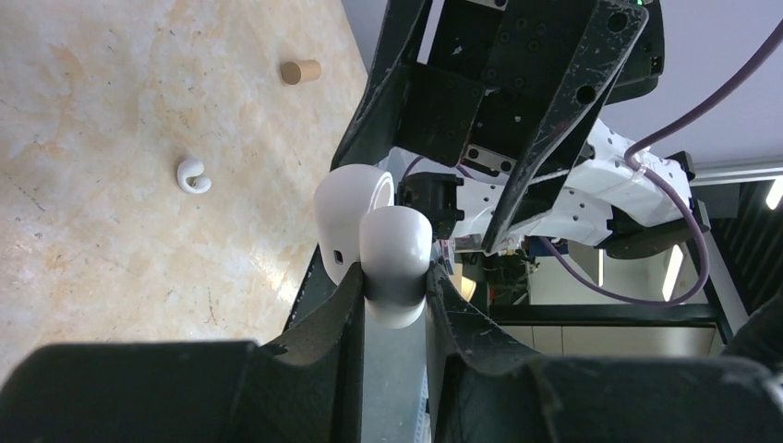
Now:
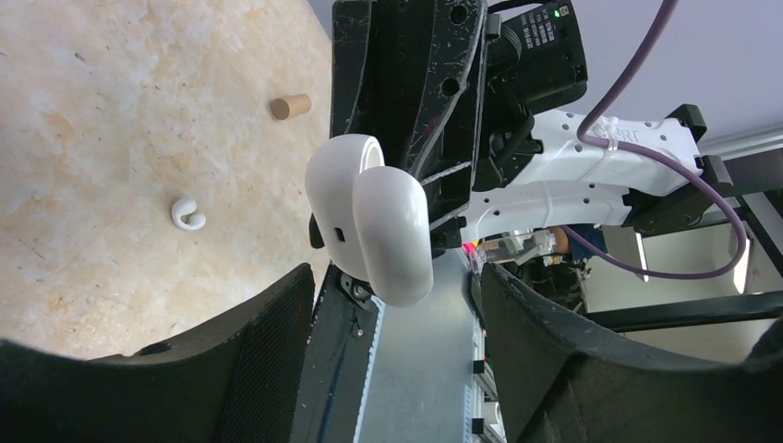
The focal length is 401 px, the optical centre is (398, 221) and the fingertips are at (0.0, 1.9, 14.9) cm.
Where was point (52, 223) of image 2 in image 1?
[54, 173]
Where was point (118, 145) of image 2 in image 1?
[128, 92]
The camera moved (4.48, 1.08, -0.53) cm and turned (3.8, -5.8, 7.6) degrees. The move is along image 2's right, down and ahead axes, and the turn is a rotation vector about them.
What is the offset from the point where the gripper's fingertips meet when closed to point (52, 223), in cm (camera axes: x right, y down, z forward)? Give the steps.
Same point in image 1: (54, 173)
Lens distortion: small
Without the rotation = (54, 173) rotated by (-3.8, 5.8, -7.6) degrees = (118, 242)
Disparity in x = 118 − 52 = 66 px
Pixels from centre = 118 − 398 = -280 px
Depth = (focal length × move right − pixels from centre × move ahead) ÷ disparity = (401 × 4.48 − (-280) × (-0.53)) ÷ 66 = (1796.48 − 148.4) ÷ 66 = 1648.08 ÷ 66 = 25.0 cm
Right of the camera ≈ -21.9 cm
Down from the camera ≈ 0.1 cm
From the fingertips = (right, down, depth) − fingertips = (-21.9, 0.1, 25.0) − (0.0, 1.9, 14.9) = (-21.9, -1.8, 10.1) cm
Between the fingers? no
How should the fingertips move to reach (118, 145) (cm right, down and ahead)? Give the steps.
Same point in image 1: (128, 92)
Lens distortion: small
Without the rotation = (128, 92) rotated by (-3.8, 5.8, -7.6) degrees = (175, 159)
Disparity in x = 175 − 118 = 57 px
Pixels from centre = 175 − 398 = -223 px
Depth = (focal length × move right − pixels from centre × move ahead) ÷ disparity = (401 × 4.48 − (-223) × (-0.53)) ÷ 57 = (1796.48 − 118.19) ÷ 57 = 1678.29 ÷ 57 = 29.4 cm
Right of the camera ≈ -20.8 cm
Down from the camera ≈ -5.7 cm
From the fingertips = (right, down, depth) − fingertips = (-20.8, -5.7, 29.4) − (0.0, 1.9, 14.9) = (-20.8, -7.6, 14.5) cm
Between the fingers? no
